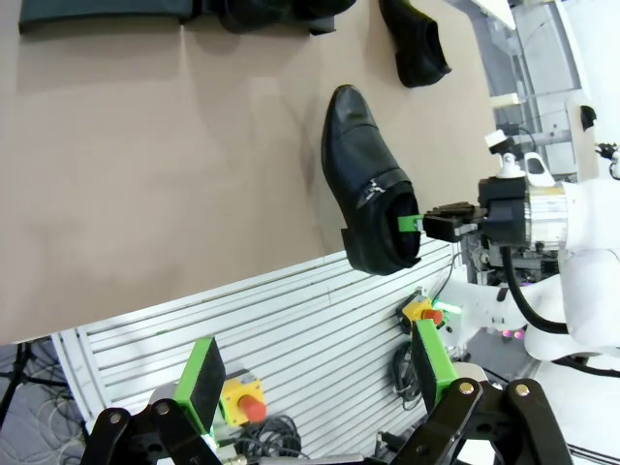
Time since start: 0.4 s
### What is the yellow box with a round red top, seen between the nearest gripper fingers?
It looks like an emergency stop button.

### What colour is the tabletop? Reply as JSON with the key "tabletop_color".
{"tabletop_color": "tan"}

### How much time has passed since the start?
0.4 s

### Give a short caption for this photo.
A robot arm's gripper takes hold of a black dress shoe at the edge of a table.

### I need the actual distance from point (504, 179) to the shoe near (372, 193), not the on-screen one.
Taking depth into account, point (504, 179) and the shoe near (372, 193) are 17.0 cm apart.

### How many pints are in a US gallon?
There are 8 US pints in a US gallon.

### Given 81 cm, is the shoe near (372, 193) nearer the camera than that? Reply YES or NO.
YES.

